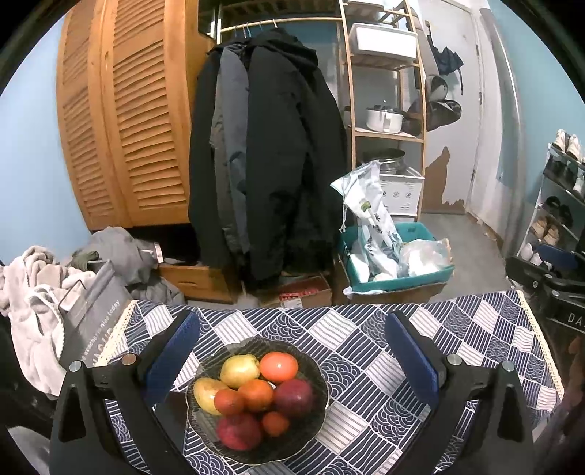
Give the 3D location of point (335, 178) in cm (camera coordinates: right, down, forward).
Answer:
(12.8, -19.7, 62.0)

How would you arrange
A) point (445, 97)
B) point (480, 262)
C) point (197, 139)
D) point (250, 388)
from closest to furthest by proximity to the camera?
point (250, 388)
point (197, 139)
point (445, 97)
point (480, 262)

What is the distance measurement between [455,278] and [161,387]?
4.479ft

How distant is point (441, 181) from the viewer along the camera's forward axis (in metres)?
1.46

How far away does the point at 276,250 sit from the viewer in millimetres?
645

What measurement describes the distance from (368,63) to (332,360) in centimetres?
104.4

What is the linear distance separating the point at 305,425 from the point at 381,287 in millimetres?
416

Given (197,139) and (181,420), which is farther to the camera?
(197,139)

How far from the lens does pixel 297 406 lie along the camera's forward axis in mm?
271

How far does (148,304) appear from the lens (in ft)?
1.61

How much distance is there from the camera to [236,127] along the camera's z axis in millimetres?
501

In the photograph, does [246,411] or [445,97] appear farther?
[445,97]

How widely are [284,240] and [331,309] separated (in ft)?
0.90

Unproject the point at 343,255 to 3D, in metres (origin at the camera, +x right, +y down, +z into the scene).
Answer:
(0.164, 0.028, 0.690)

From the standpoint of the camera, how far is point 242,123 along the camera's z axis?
1.634 ft

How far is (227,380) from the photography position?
332 mm

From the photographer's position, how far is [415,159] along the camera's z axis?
972 millimetres
